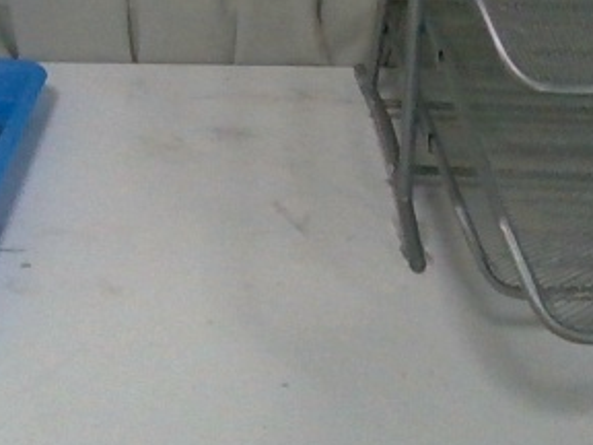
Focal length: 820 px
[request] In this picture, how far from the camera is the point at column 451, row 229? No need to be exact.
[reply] Approximately 57 centimeters
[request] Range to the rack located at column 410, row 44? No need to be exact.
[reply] Approximately 52 centimeters
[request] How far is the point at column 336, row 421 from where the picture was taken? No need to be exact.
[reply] Approximately 43 centimeters
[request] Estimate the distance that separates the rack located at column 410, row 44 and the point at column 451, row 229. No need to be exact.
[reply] Approximately 13 centimeters
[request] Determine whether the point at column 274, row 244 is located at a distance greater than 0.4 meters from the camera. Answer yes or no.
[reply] Yes
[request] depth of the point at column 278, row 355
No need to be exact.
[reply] Approximately 46 centimeters
